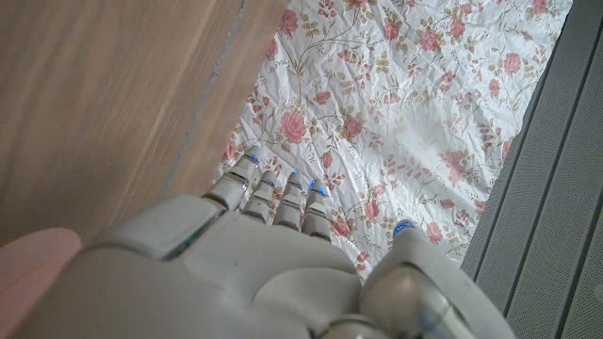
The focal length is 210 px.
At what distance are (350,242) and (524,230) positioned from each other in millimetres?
1206

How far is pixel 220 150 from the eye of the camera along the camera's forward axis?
0.51m

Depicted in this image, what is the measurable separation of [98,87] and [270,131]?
17.54 inches

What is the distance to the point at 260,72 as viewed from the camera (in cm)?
57.8

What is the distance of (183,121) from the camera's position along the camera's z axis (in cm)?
28.3

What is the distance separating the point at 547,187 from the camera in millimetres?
1166

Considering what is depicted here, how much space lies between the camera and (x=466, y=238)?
2.289ft

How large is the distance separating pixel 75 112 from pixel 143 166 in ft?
0.35

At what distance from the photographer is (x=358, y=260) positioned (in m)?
0.65

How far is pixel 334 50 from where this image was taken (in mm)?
594

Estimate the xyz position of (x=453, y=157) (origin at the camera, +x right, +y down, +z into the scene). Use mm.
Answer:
(474, -57, 673)

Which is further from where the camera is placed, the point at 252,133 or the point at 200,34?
the point at 252,133

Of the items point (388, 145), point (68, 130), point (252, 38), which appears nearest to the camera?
point (68, 130)

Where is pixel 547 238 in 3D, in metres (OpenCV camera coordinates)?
(1.273, 0.299, 1.107)

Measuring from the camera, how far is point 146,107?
204mm

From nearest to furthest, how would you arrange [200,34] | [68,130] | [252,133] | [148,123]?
1. [68,130]
2. [148,123]
3. [200,34]
4. [252,133]

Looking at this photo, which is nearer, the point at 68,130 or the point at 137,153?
the point at 68,130

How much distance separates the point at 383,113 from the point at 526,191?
1.23 m

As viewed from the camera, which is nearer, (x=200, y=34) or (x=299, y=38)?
(x=200, y=34)

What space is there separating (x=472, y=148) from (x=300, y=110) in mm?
557

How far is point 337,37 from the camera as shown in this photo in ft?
1.94

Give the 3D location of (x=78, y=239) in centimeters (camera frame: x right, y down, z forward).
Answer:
(-20.0, 5.1, 18.6)

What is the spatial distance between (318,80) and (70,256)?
1.898 feet
